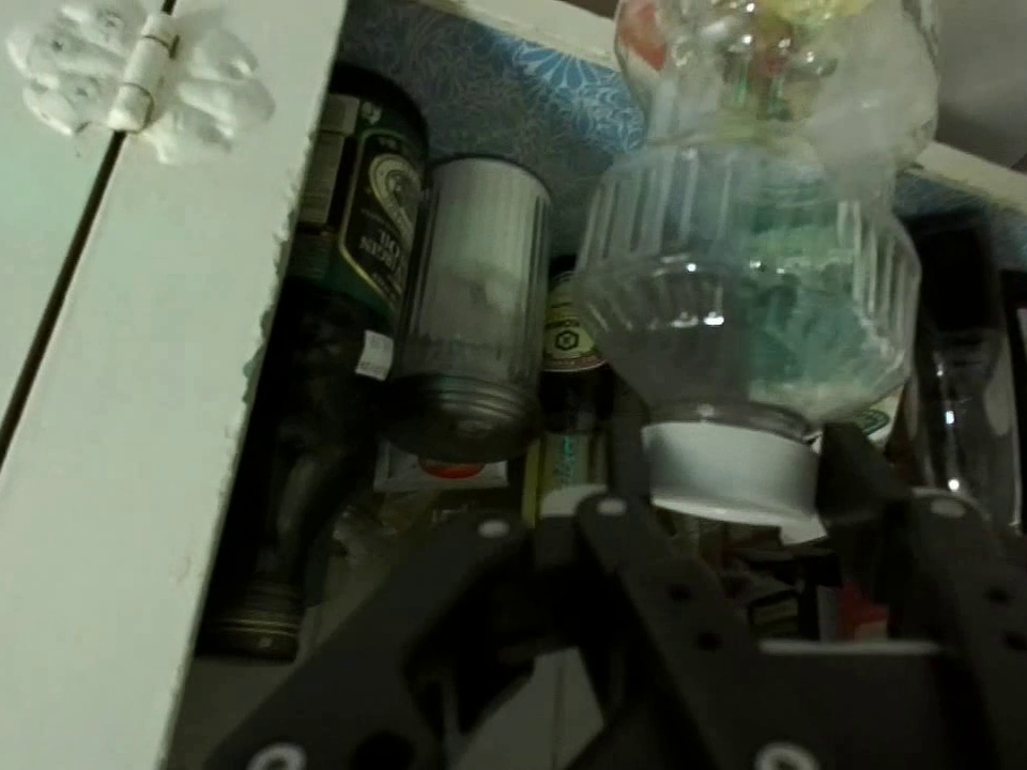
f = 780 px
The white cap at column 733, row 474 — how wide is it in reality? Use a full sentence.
From the image, the width of the white cap at column 733, row 474 is estimated at 0.019 metres.
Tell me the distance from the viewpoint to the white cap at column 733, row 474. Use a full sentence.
From the look of it, the white cap at column 733, row 474 is 0.148 metres from the camera.
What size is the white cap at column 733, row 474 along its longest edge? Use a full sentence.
In the real world, the longest dimension of the white cap at column 733, row 474 is about 0.034 metres.
